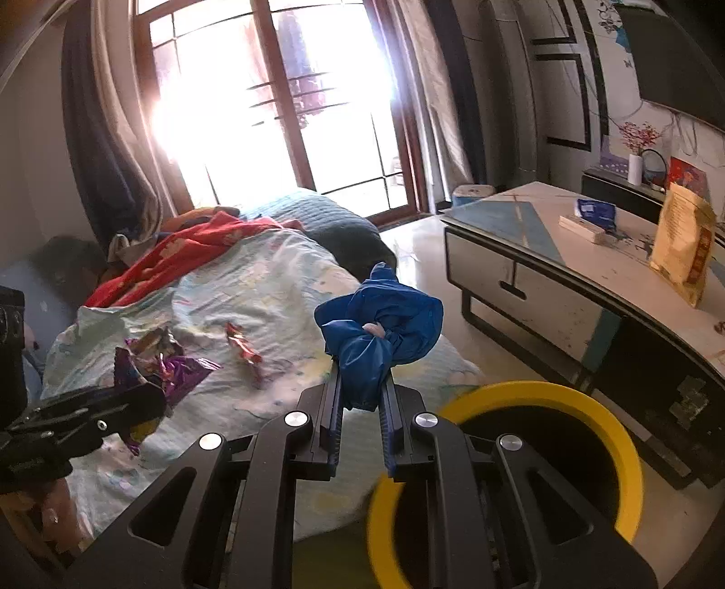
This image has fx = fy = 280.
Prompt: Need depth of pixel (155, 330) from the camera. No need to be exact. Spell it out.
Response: thirty-six centimetres

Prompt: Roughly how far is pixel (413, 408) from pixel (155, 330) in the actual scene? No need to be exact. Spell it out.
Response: forty-four centimetres

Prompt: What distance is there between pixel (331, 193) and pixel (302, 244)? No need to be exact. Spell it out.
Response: one hundred forty-six centimetres

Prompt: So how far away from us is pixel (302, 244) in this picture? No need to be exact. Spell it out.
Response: fifty-four centimetres

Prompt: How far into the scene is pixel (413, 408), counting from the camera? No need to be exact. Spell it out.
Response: nine centimetres

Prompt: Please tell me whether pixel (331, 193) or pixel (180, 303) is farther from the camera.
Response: pixel (331, 193)

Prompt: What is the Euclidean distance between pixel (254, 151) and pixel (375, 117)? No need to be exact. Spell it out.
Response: eighty-eight centimetres

